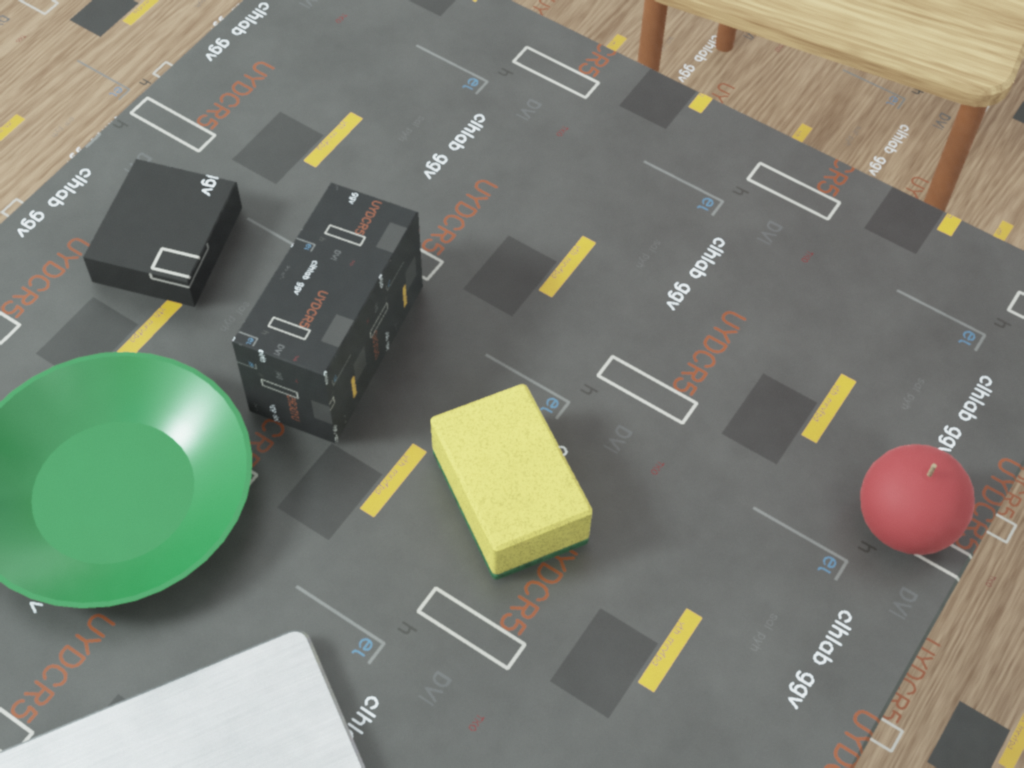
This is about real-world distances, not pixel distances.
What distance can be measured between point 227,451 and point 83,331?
136 mm

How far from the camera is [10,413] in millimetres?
867

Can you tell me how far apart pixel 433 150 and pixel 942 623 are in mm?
1080

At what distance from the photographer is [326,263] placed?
0.860 m

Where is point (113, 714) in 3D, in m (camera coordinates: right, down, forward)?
(-0.205, 0.170, 0.783)

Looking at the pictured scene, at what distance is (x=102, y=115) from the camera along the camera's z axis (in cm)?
221.9

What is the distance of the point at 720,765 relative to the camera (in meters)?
0.786

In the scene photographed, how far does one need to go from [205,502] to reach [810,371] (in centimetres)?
36.4

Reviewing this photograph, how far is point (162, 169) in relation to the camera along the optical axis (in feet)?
3.139

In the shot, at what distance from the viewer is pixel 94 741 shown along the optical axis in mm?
775

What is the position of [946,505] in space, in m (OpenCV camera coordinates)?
(0.231, 0.065, 0.810)

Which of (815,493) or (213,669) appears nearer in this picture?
(213,669)

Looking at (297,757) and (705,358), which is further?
(705,358)

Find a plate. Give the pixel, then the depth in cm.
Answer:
(116, 478), 86.5 cm

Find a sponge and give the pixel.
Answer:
(510, 481)

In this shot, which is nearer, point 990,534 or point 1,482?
point 1,482

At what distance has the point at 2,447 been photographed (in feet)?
2.825

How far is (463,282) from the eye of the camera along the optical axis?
0.947 m

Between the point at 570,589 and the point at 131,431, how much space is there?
0.270 metres
